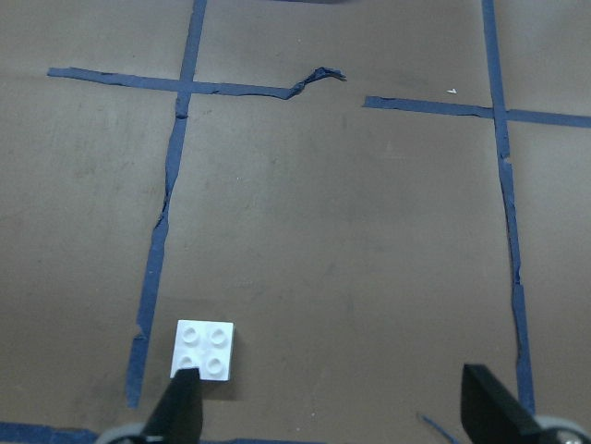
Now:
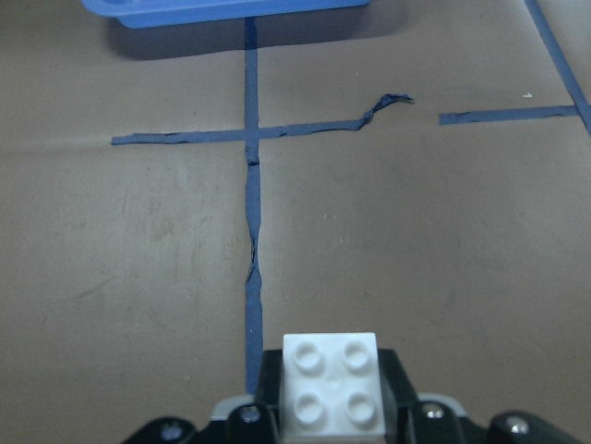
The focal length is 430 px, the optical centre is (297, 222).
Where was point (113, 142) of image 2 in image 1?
[49, 73]
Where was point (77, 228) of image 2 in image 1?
[4, 155]
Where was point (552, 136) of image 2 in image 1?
[462, 135]
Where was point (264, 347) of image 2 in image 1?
[159, 288]
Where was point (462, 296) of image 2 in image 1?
[340, 268]
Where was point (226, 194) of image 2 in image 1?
[150, 143]
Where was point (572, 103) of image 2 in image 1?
[490, 105]
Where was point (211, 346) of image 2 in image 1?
[112, 280]
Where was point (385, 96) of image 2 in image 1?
[320, 69]
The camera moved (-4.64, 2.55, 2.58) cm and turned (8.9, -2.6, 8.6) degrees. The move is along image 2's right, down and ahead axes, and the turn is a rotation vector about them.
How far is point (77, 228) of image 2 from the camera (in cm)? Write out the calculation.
Same point in image 1: (4, 155)
Lens distortion: small
Corrected for the turn = (4, 155) rotated by (-8.9, 2.6, -8.6) degrees = (31, 265)
Disparity in x = 31 - 77 = -46 px
Pixels from centre = 31 - 297 = -266 px
Depth = (focal length * move right - pixels from centre * move ahead) / disparity = (430 * (-4.64) - (-266) * 2.58) / (-46) = (-1995.2 - (-686.28)) / (-46) = -1308.92 / (-46) = 28.5 cm
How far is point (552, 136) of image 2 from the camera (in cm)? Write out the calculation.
Same point in image 1: (462, 135)
Lens distortion: small
Corrected for the turn = (462, 135) rotated by (-8.9, 2.6, -8.6) degrees = (471, 177)
Disparity in x = 471 - 552 = -81 px
Pixels from centre = 471 - 297 = 174 px
Depth = (focal length * move right - pixels from centre * move ahead) / disparity = (430 * (-4.64) - 174 * 2.58) / (-81) = (-1995.2 - 448.92) / (-81) = -2444.12 / (-81) = 30.2 cm
